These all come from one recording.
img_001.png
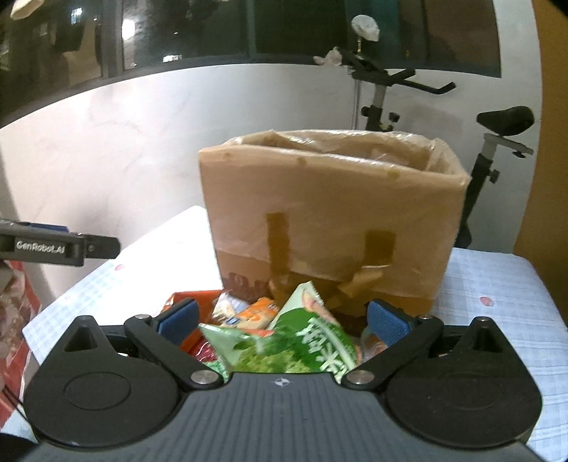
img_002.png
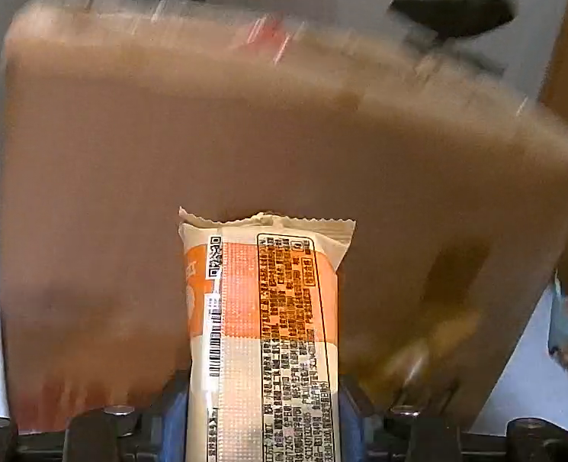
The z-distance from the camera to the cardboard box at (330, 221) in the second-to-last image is 25 cm.
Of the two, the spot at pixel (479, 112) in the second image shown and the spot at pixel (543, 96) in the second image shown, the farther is the spot at pixel (543, 96) in the second image shown.
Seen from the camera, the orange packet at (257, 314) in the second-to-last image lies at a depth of 29 cm.
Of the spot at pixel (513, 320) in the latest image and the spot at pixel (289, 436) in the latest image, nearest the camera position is the spot at pixel (289, 436) in the latest image.
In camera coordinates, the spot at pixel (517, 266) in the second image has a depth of 30 cm.
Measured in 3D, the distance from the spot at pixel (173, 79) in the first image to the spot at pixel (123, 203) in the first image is 64 cm.
